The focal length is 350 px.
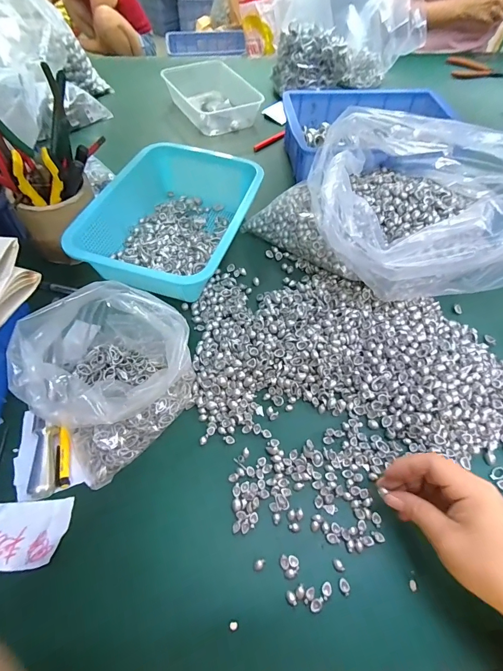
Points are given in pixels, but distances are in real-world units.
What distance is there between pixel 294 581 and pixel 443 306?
379 mm

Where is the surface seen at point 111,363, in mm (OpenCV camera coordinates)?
(-149, 30, 369)

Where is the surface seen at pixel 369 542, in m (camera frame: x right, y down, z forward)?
(0.106, 0.185, 0.310)

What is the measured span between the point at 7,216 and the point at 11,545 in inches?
15.74

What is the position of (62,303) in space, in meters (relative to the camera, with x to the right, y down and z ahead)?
(-0.180, -0.030, 0.330)

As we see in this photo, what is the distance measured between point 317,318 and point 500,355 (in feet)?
0.75

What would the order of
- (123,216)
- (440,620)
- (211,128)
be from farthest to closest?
(211,128)
(123,216)
(440,620)

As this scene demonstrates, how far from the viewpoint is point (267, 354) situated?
0.40m

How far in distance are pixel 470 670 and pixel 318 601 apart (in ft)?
0.40

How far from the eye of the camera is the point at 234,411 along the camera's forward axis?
0.37 metres

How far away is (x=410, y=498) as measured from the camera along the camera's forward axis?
0.952ft

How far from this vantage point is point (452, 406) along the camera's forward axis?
370 mm

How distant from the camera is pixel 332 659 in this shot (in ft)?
0.88

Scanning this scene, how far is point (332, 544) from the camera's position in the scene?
309 millimetres

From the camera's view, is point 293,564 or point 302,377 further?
point 302,377

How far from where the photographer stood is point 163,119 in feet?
2.42

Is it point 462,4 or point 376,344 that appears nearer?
point 376,344

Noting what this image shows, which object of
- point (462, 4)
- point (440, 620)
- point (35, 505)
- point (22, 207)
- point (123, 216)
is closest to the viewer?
point (440, 620)

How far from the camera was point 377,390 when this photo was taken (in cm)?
38.8

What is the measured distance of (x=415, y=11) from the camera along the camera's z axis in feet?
2.53

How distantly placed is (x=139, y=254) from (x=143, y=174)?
0.453 ft

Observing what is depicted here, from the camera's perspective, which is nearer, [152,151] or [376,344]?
[376,344]

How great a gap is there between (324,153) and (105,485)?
466 millimetres
